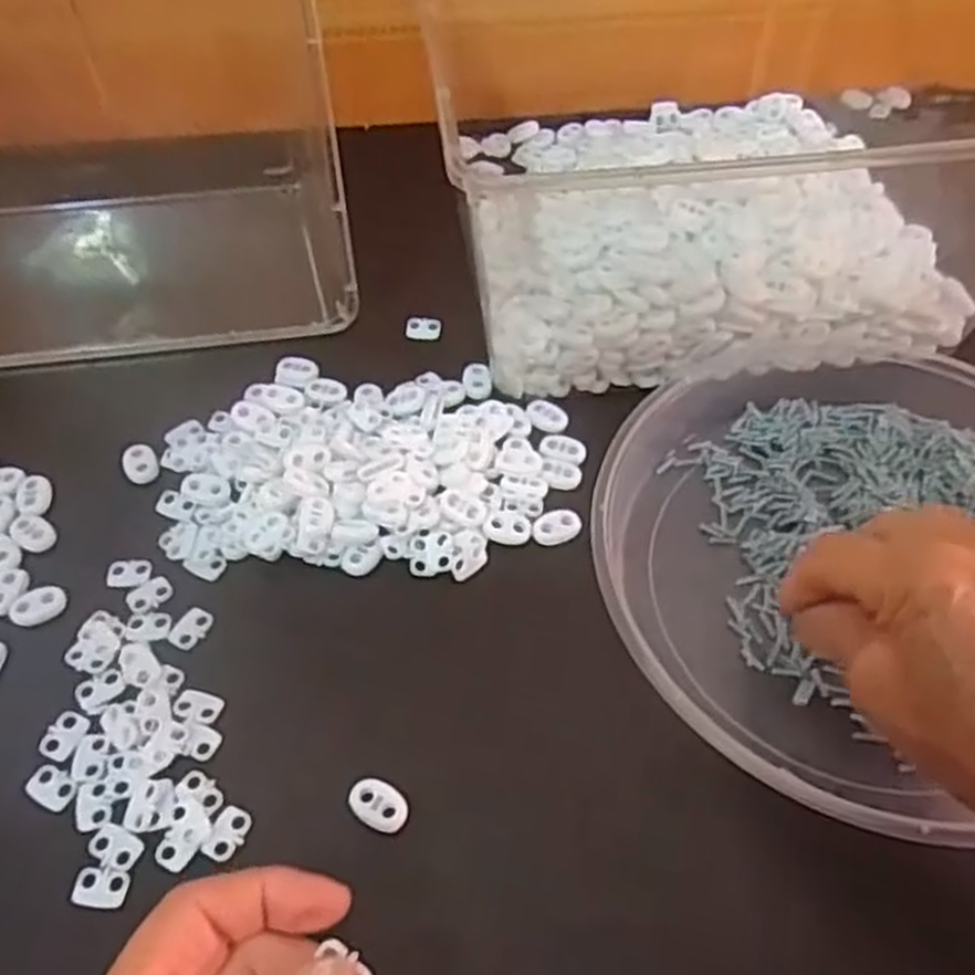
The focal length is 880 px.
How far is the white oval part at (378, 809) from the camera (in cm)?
32.7
